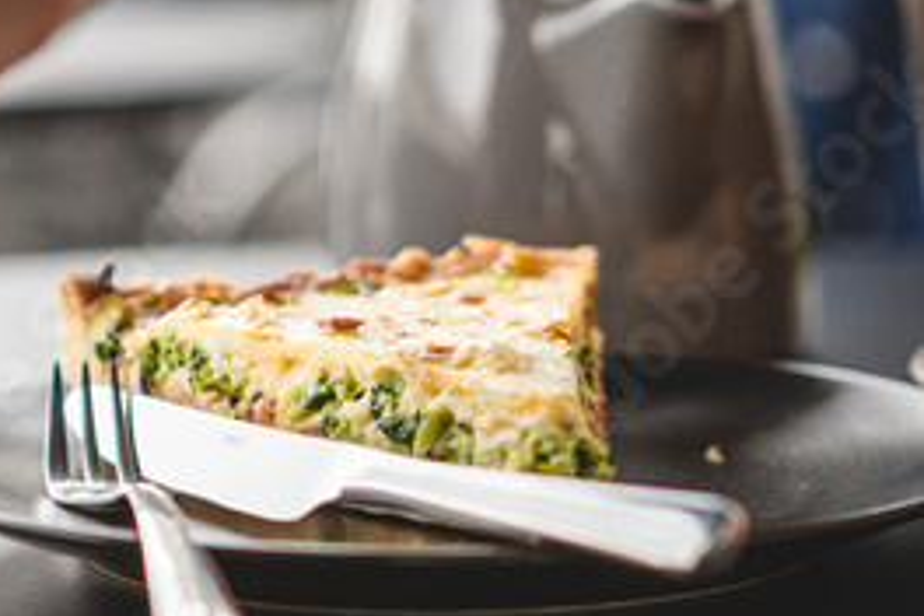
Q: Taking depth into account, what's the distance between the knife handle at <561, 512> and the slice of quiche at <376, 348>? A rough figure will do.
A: 14 centimetres
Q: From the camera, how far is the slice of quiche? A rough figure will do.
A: 91 centimetres
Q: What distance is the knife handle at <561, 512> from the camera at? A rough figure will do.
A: 78 centimetres
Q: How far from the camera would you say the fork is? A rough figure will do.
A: 81 centimetres
